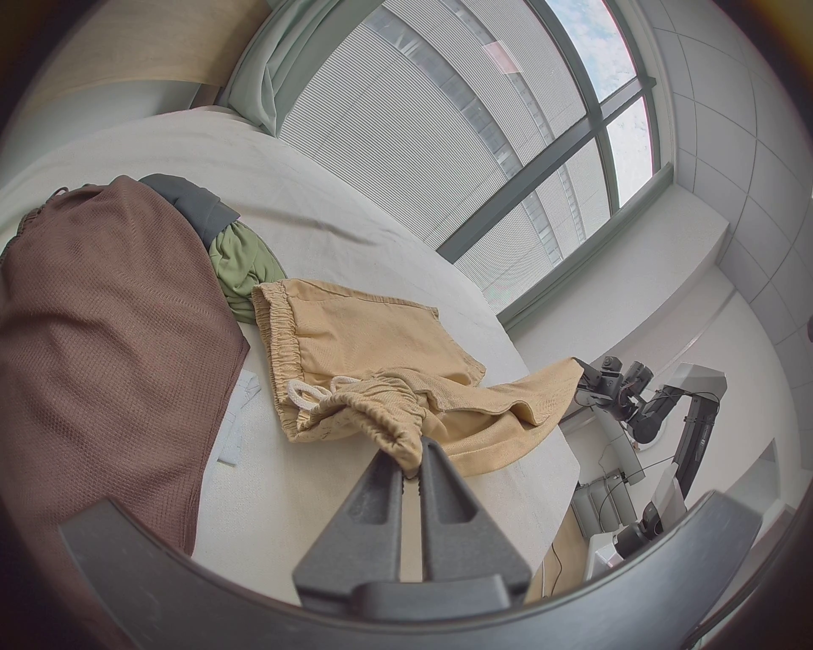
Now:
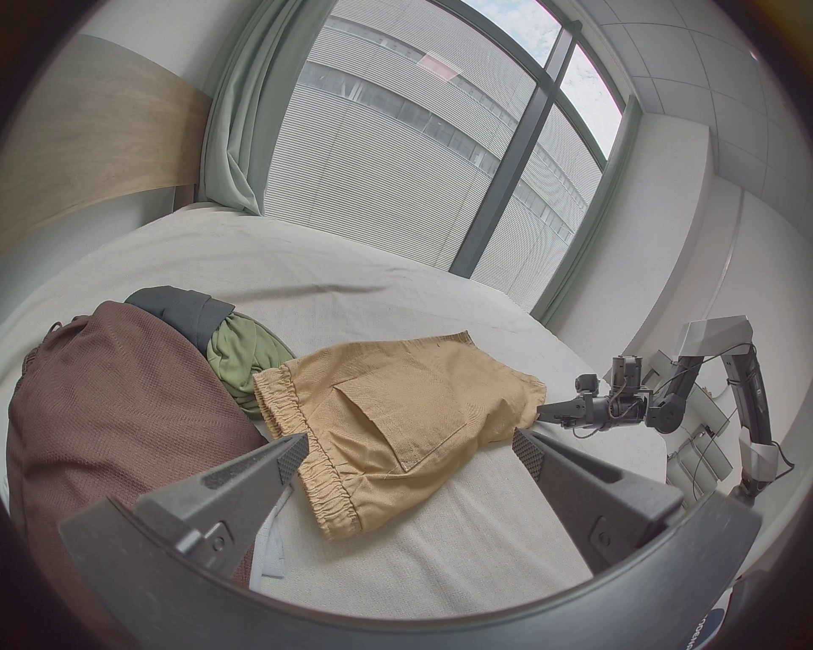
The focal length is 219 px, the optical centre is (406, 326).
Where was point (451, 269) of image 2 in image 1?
[439, 250]
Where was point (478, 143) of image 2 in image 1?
[508, 142]
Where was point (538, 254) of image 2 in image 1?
[523, 265]
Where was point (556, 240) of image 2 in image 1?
[544, 259]
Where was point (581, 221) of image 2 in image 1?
[573, 251]
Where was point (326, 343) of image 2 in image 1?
[313, 275]
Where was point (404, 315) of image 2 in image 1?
[386, 274]
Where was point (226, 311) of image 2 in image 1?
[232, 217]
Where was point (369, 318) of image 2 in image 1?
[355, 265]
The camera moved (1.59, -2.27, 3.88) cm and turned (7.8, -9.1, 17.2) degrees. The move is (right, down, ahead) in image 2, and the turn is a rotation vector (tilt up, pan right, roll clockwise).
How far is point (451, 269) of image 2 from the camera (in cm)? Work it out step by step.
In image 1: (439, 250)
Lens distortion: small
Without the rotation = (439, 250) rotated by (-7.8, 9.1, -17.2) degrees = (453, 269)
Parallax in x = 453 − 451 = 2 px, too small to triangulate
Estimated depth ≈ 152.3 cm
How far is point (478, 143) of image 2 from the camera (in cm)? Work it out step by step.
In image 1: (508, 142)
Lens distortion: too large to triangulate
Estimated depth ≈ 106.8 cm
